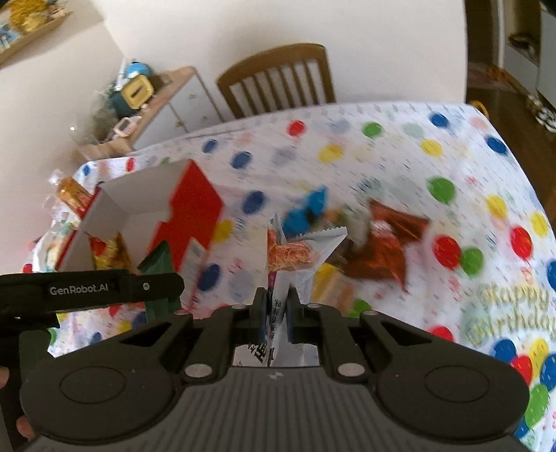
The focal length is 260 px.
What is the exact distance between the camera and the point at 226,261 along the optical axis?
1.209 feet

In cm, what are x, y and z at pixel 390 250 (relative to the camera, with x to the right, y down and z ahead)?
(11.9, 1.8, 25.0)

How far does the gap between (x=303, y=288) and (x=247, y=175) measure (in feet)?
1.181

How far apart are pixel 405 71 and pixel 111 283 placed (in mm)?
1253

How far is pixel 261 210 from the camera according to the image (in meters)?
0.403

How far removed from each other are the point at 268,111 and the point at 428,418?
115.0 cm

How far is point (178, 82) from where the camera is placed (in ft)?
3.318

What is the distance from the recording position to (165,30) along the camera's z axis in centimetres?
86.0

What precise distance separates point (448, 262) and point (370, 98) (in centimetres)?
105.9

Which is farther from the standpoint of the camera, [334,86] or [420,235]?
[334,86]

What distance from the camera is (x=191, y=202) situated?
358 mm

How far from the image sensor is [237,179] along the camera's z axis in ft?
1.529

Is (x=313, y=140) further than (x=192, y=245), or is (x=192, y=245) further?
(x=313, y=140)

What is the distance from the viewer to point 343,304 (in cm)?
27.5

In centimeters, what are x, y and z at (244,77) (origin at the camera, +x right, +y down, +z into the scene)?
(-12.1, -60.4, 88.4)

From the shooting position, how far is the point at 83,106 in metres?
0.742

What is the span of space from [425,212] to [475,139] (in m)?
0.213

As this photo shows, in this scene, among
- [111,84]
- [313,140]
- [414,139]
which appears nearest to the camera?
[414,139]

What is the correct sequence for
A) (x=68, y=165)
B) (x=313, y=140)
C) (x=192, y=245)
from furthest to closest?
(x=68, y=165), (x=313, y=140), (x=192, y=245)

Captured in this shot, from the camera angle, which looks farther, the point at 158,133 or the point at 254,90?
the point at 254,90

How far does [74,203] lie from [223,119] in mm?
967

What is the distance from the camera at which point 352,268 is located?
0.292 m

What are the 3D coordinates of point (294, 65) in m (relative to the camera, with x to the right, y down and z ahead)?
(0.079, -0.665, 0.887)
